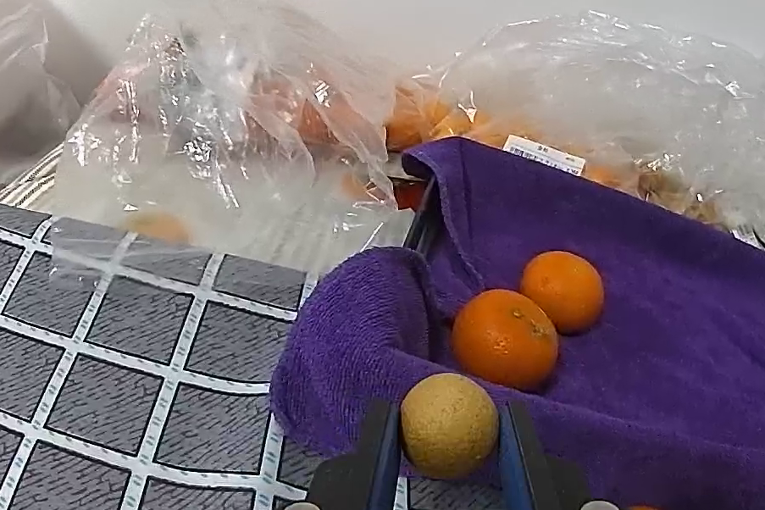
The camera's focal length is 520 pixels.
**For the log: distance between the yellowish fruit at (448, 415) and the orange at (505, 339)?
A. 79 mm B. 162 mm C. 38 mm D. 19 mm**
A

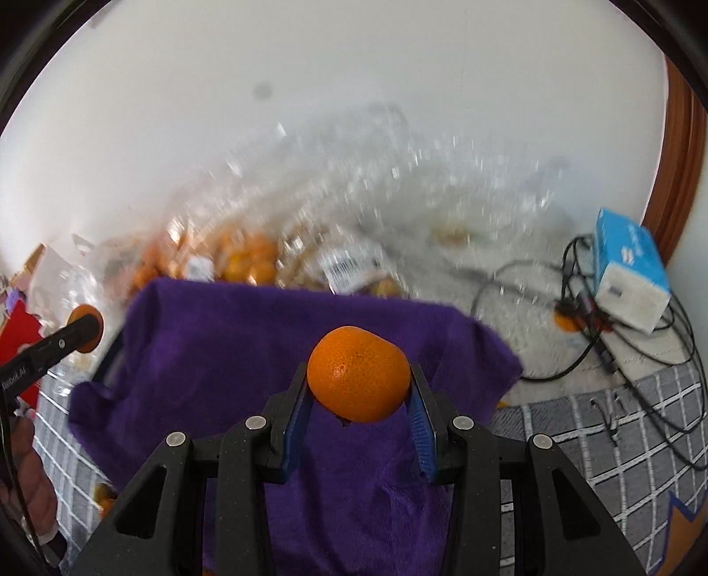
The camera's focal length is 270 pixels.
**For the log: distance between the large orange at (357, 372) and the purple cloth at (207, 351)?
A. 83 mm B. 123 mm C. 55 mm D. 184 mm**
D

